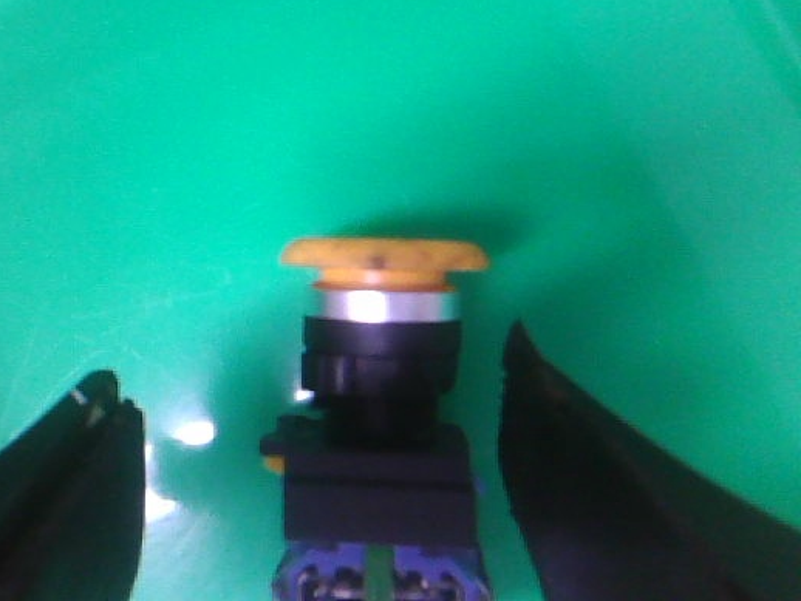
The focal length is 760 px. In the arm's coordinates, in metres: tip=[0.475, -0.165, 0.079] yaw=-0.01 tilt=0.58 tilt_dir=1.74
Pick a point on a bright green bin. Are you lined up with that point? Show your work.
Bright green bin: at (105, 79)
Spot straight below the gripper: (320, 421)
Error right in the picture ≈ -0.047 m
Error up in the picture ≈ 0.070 m
Picture right, in the arm's axes = (cos(yaw), sin(yaw)) = (cos(-0.01), sin(-0.01)) = (1.000, -0.010)
Picture up, in the arm's axes = (-sin(yaw), cos(yaw)) = (0.010, 1.000)
Move = error right * picture right + error up * picture up = -0.047 * (1.000, -0.010) + 0.070 * (0.010, 1.000) = (-0.046, 0.070) m
Target = tip + move = (0.475, -0.165) + (-0.046, 0.070) = (0.429, -0.095) m
Length of the move = sqrt((-0.046)^2 + 0.070^2) = 0.084 m
Lined up (within 0.02 m)? 0.084 >= 0.02, so no
